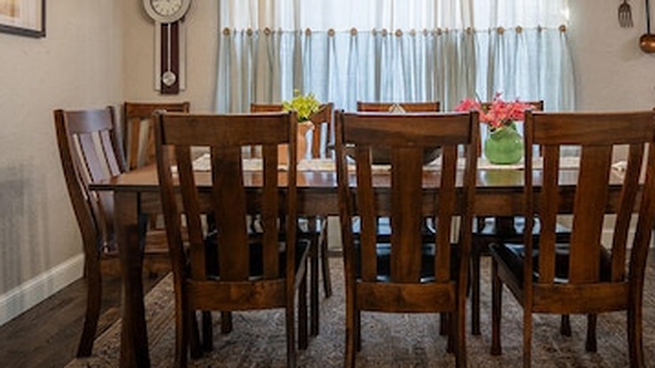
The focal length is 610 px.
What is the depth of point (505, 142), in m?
2.50
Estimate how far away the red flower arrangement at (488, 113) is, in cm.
242.6
